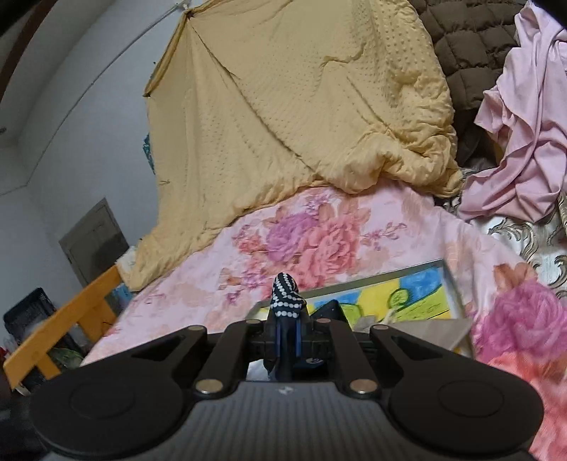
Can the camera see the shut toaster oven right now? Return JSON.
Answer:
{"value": false}
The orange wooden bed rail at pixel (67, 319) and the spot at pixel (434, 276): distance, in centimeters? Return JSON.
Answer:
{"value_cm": 82.5}
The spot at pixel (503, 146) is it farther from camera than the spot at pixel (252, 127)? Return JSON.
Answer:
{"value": false}
